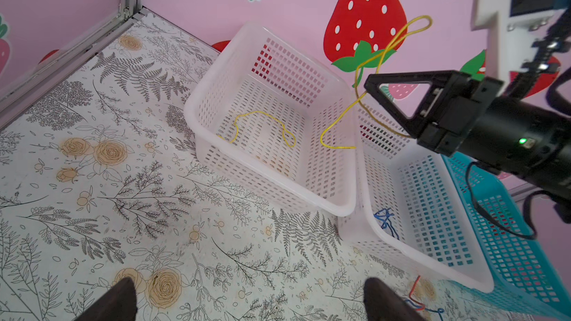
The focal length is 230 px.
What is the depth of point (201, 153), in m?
0.350
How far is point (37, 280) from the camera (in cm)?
22.9
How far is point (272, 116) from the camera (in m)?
0.510
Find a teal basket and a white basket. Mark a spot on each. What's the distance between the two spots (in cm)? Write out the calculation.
Teal basket: pixel (513, 255), depth ≈ 56.5 cm
White basket: pixel (260, 75), depth ≈ 55.6 cm
Gap across the image ≈ 73.4 cm
Depth gap = 56.5 - 55.6 = 0.9 cm
Straight-line distance = √(gap across the image² + depth gap²) = √(73.4² + 0.9²) = 73.4 cm
